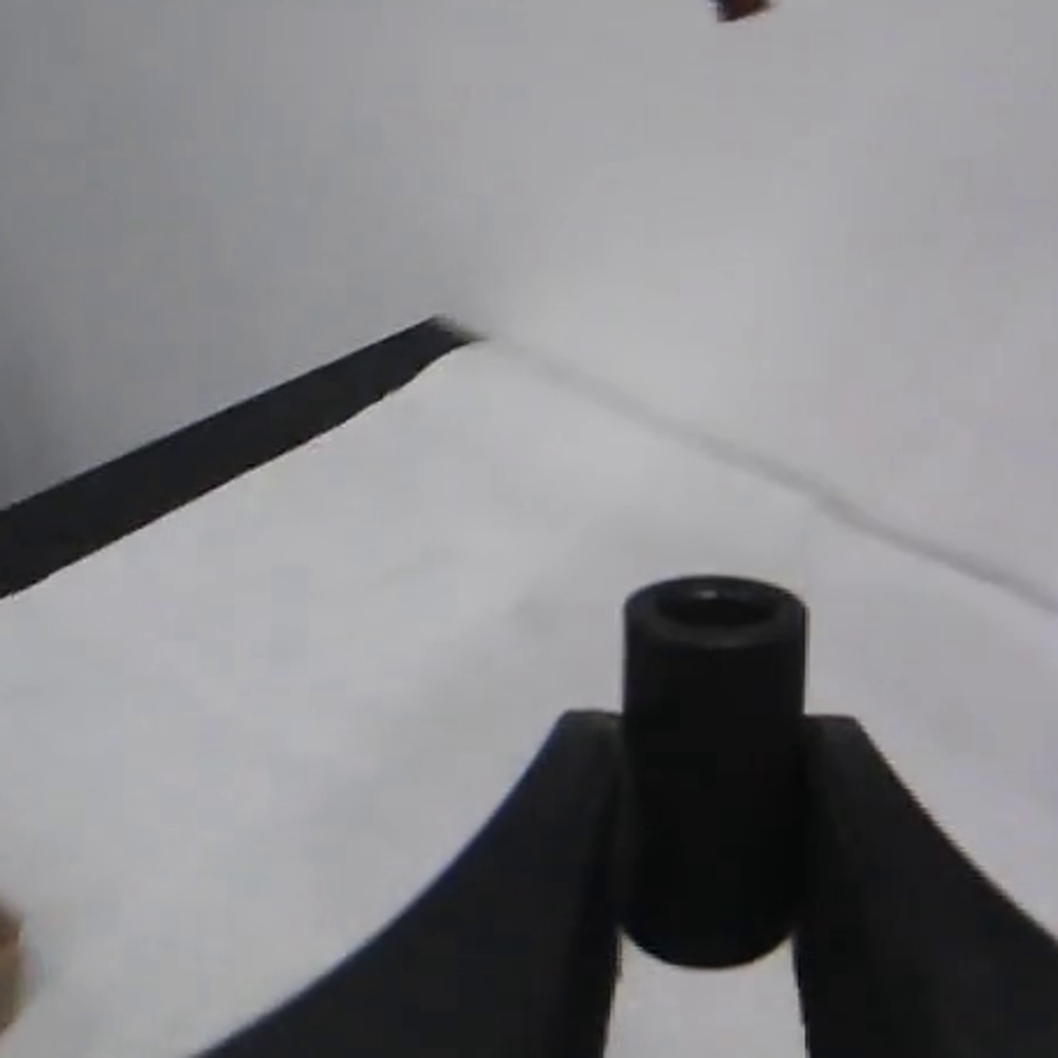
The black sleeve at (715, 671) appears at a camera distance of 99 mm.
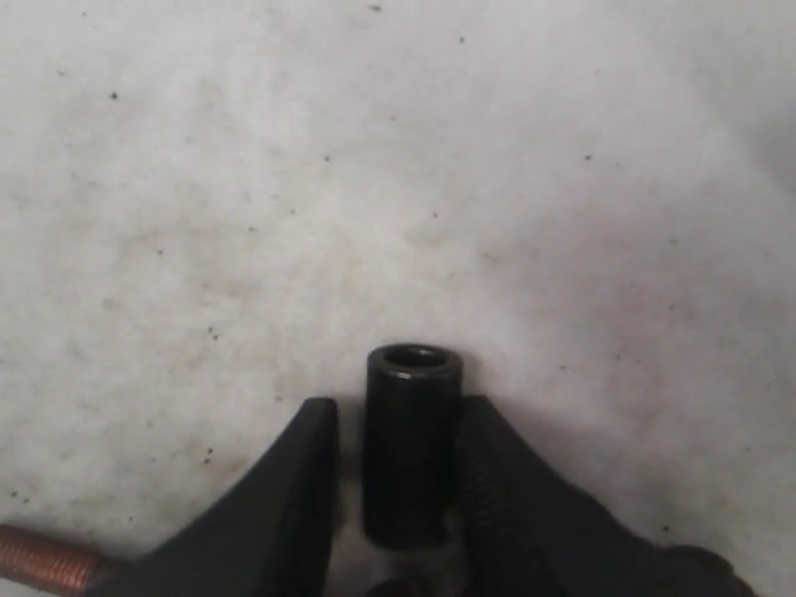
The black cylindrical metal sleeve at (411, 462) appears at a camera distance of 107 mm.
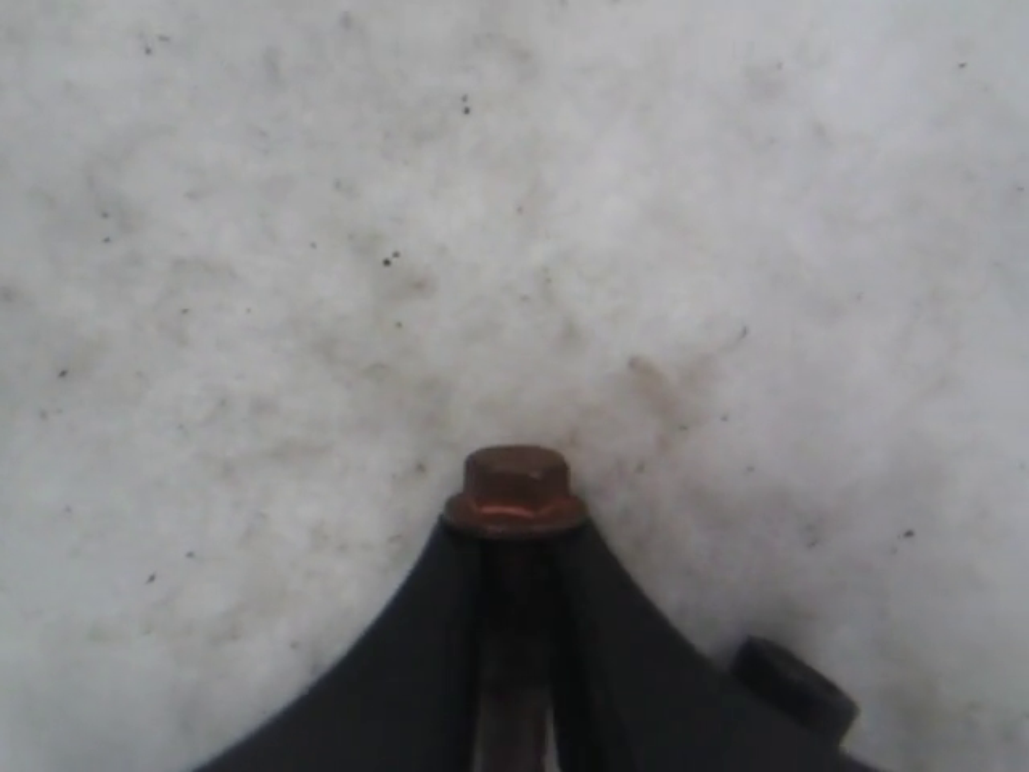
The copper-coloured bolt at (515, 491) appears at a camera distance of 109 mm.
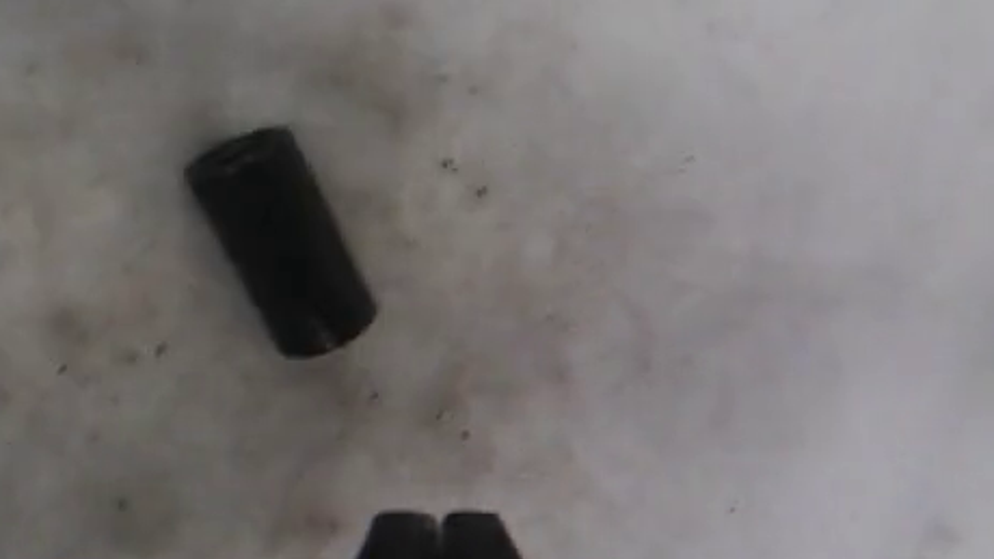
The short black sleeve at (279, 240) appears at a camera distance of 158 mm.
